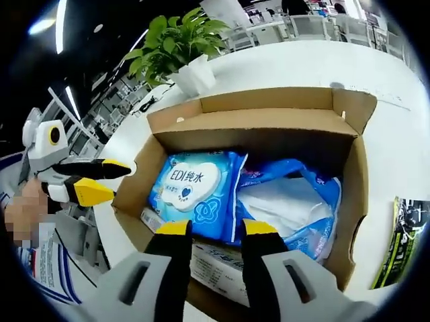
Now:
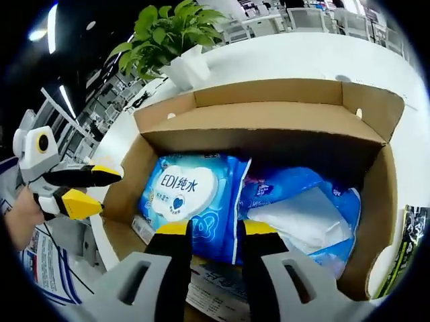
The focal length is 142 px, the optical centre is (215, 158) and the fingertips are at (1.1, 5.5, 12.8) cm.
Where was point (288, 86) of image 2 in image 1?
[284, 94]
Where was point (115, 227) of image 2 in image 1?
[126, 216]
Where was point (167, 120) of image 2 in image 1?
[176, 123]
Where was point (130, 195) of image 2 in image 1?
[141, 189]
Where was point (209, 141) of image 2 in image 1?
[214, 140]
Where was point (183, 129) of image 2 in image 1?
[192, 129]
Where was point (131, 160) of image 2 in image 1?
[144, 157]
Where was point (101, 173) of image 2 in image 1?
[111, 166]
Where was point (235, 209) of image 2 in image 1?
[234, 195]
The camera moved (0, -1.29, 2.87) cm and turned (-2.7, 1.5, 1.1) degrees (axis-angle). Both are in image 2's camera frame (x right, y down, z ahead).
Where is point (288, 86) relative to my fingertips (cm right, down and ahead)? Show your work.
Same point in image 1: (284, 94)
Lens distortion: too large to triangulate
Depth ~ 18.2 cm
Right of the camera ~ 11.5 cm
Down from the camera ~ -11.4 cm
From the fingertips = (right, down, depth) - fingertips = (11.5, -11.4, 18.2) - (1.1, 5.5, 12.8) = (10.4, -16.9, 5.4) cm
Between the fingers? no
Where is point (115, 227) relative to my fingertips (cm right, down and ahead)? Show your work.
Same point in image 1: (126, 216)
Lens distortion: too large to triangulate
Depth ~ 14.9 cm
Right of the camera ~ -14.7 cm
Down from the camera ~ 10.2 cm
From the fingertips = (right, down, depth) - fingertips = (-14.7, 10.2, 14.9) - (1.1, 5.5, 12.8) = (-15.8, 4.7, 2.1) cm
Between the fingers? no
